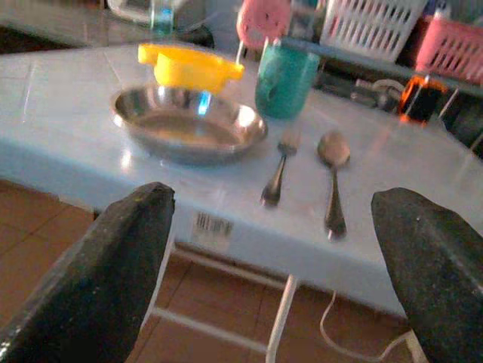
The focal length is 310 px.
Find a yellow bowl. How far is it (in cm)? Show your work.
Position in the image: (179, 67)
Endpoints: (139, 60), (240, 78)
Apparent span = sqrt((240 - 139)**2 + (78 - 60)**2) = 103 px
Actual span ~ 13.8 cm
Distance = focal length * actual span / apparent span = 310 * 13.8 / 103 = 41.5 cm
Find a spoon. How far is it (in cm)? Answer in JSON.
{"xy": [333, 149], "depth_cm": 36.3}
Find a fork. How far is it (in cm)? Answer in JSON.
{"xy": [287, 147], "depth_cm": 36.4}
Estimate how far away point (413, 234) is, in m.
0.077
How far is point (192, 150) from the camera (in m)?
0.259
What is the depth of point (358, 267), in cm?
22.9
